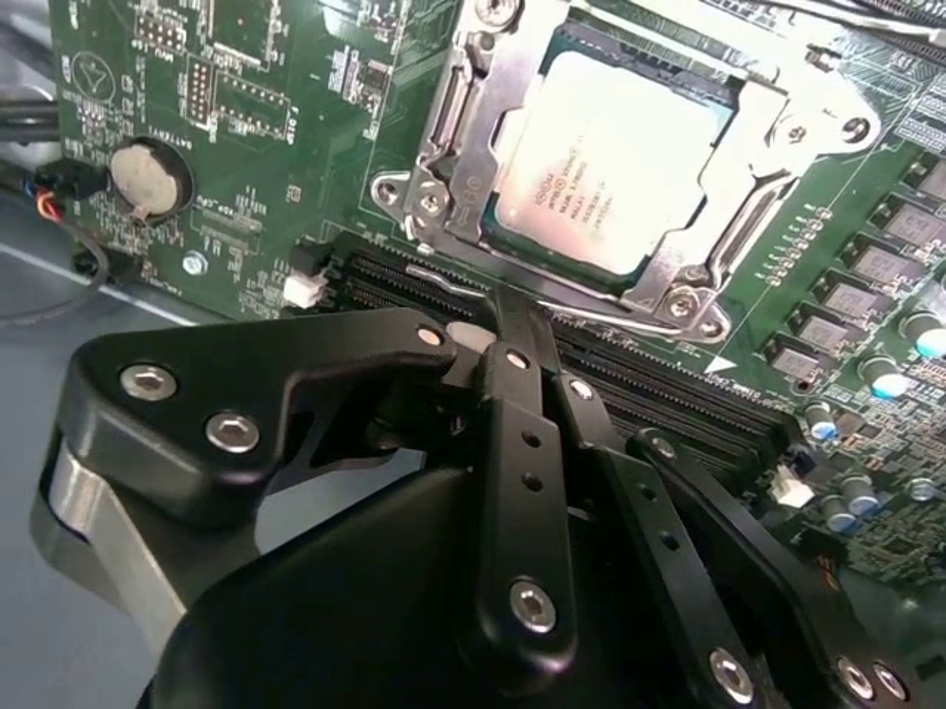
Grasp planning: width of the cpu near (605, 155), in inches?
1.8 in
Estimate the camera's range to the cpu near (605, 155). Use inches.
5.2 in
